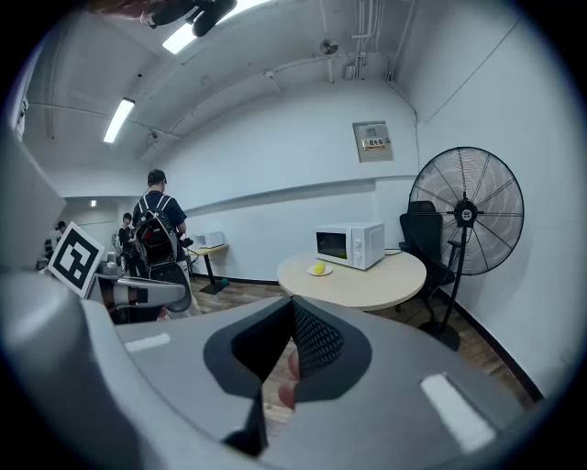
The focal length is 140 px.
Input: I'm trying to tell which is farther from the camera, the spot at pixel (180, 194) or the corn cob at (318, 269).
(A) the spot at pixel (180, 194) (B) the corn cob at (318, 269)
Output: A
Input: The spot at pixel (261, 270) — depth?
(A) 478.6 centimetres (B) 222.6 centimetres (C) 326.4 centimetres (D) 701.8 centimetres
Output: B
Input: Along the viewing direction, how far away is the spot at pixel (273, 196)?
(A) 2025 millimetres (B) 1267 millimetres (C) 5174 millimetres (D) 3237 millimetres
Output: A
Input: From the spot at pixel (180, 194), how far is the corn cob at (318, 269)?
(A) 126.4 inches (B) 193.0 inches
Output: A
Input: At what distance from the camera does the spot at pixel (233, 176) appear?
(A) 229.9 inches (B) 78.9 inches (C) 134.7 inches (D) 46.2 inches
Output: B
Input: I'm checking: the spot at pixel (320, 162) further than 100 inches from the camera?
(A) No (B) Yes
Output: A
